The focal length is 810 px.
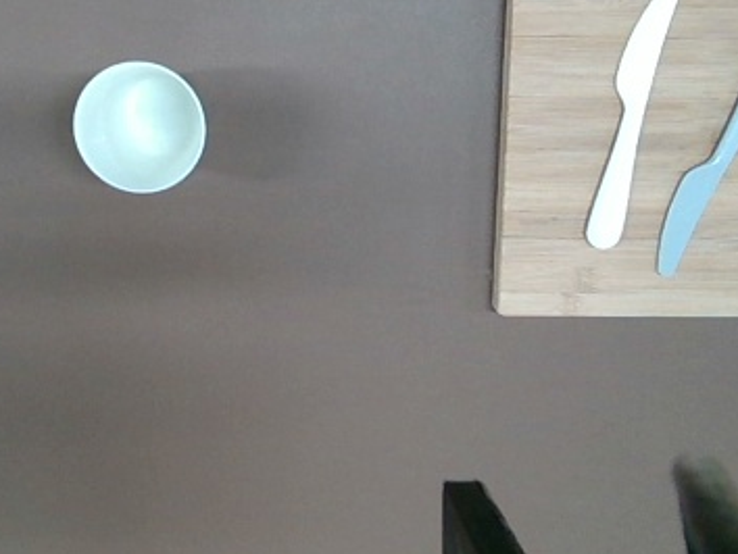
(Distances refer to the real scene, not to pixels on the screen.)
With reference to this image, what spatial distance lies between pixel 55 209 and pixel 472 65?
298 mm

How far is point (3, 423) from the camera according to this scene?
1.869ft

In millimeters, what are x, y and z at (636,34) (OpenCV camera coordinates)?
(168, -154, 524)

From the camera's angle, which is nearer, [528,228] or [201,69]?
[201,69]

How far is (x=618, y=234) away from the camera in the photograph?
557mm

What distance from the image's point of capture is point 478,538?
5.26 inches

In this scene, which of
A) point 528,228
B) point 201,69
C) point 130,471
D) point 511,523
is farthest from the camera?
point 511,523

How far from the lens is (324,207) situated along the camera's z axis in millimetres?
551

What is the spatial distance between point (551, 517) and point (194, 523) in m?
0.261

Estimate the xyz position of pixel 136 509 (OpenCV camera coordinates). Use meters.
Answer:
(-0.173, 0.172, 0.598)

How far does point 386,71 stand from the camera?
1.739ft

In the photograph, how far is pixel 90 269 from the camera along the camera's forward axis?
0.546 metres

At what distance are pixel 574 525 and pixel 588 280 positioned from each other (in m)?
0.191

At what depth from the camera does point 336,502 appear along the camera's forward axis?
611mm

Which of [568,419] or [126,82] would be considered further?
[568,419]

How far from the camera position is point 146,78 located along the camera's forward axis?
487 mm

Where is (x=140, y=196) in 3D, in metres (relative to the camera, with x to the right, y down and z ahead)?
(-0.156, -0.055, 0.536)

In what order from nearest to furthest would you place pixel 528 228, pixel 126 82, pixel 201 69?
pixel 126 82 < pixel 201 69 < pixel 528 228

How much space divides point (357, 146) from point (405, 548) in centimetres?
30.2

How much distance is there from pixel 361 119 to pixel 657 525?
36.9 cm

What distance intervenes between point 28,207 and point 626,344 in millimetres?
427

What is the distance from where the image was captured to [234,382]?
578mm
